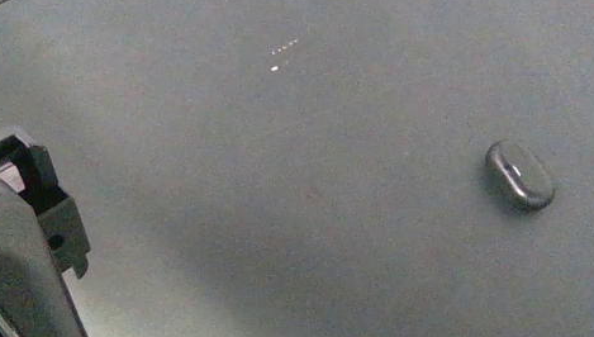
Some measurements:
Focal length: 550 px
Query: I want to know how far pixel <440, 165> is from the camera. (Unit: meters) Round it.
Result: Somewhere near 0.50 m.
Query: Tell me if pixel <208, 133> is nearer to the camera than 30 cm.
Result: No.
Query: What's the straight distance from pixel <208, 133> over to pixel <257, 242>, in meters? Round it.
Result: My estimate is 0.12 m.
